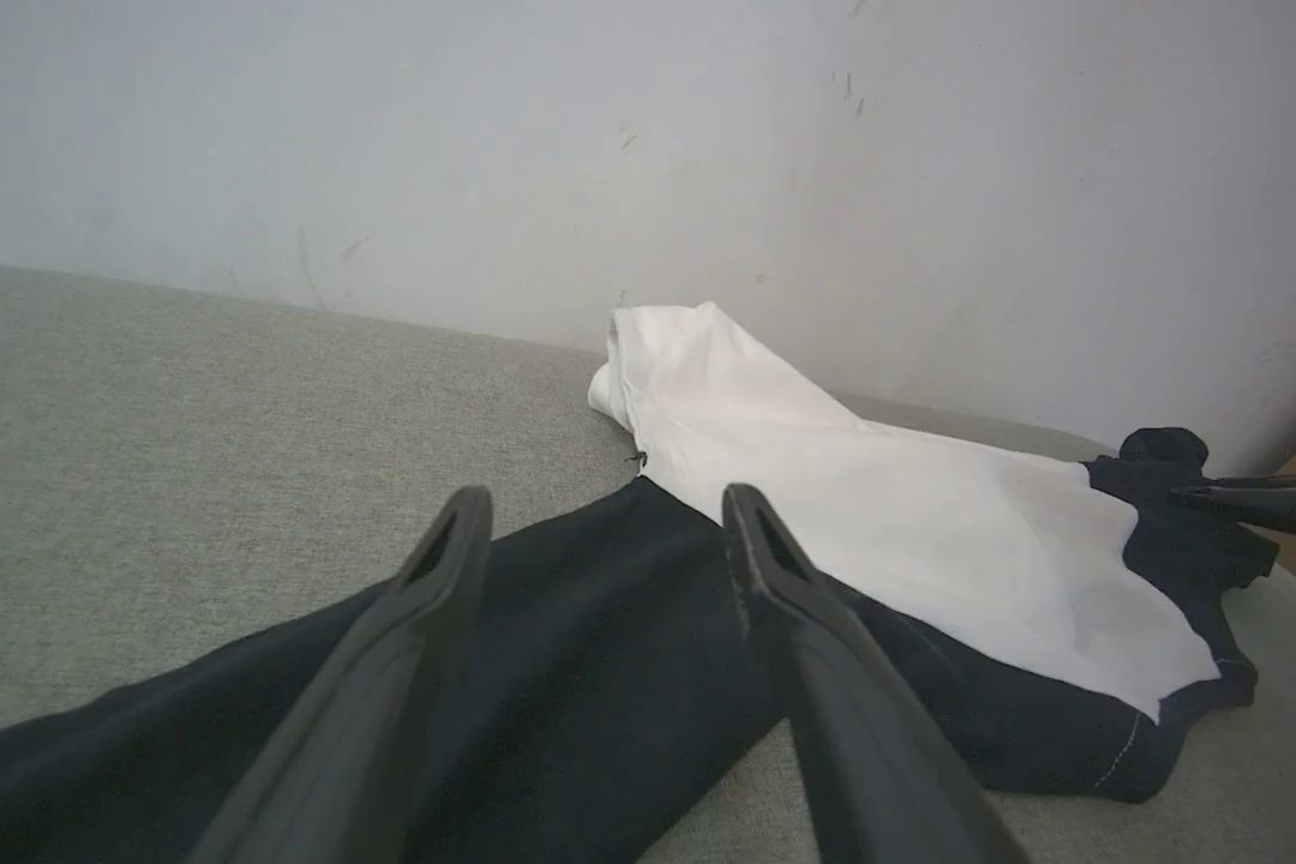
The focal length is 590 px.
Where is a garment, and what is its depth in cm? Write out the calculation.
Position in the image: (965, 529)
Edge pixels: (601, 369), (1195, 632)
Apparent size = sqrt((1195 - 601)^2 + (632 - 369)^2) = 650 px
Physical size: about 32.2 cm
Depth = focal length * physical size / apparent size = 590 * 32.2 / 650 = 29.2 cm
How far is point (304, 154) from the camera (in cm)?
42.9
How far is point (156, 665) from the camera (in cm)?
15.5
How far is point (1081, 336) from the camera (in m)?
0.655
